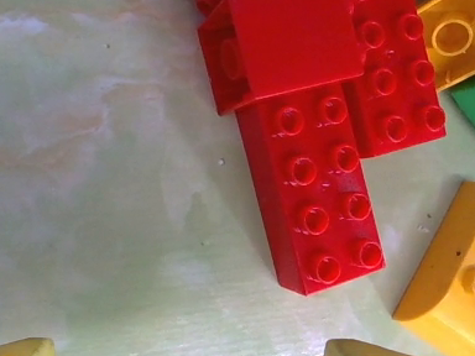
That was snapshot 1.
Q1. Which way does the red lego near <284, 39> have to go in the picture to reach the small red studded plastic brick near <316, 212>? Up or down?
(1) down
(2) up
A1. (1)

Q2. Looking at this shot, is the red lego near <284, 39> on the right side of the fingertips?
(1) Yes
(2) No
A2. (1)

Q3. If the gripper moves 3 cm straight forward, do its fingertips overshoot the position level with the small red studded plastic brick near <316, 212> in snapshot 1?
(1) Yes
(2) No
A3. (2)

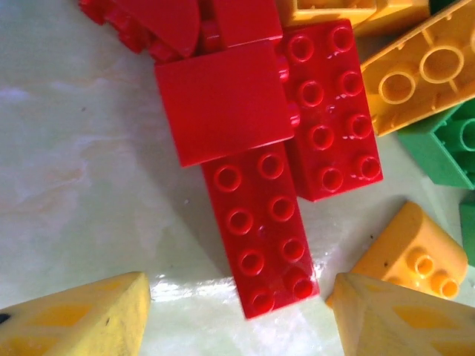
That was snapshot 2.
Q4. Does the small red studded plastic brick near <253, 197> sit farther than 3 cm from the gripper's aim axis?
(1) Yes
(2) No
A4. (2)

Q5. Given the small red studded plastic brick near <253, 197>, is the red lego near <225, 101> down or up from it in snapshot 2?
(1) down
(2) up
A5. (2)

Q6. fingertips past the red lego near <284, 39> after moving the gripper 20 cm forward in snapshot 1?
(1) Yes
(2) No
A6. (1)

